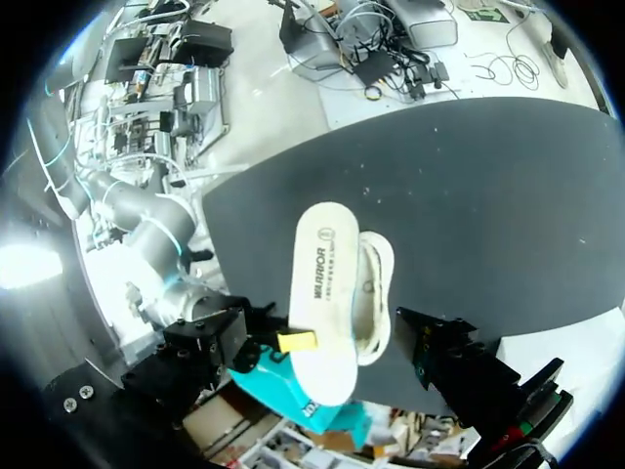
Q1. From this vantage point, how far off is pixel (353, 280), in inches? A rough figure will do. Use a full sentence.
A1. Along the camera's viewing axis, pixel (353, 280) is 7 inches out.

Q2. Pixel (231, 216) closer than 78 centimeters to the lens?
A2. yes

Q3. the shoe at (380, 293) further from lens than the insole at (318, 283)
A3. yes

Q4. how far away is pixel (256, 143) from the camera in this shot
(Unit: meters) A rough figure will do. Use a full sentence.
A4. Pixel (256, 143) lies at roughly 1.35 meters from the camera.

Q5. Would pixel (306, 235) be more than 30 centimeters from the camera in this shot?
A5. no

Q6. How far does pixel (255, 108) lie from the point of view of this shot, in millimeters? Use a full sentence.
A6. The estimated depth of pixel (255, 108) from the camera is 1253 millimeters.

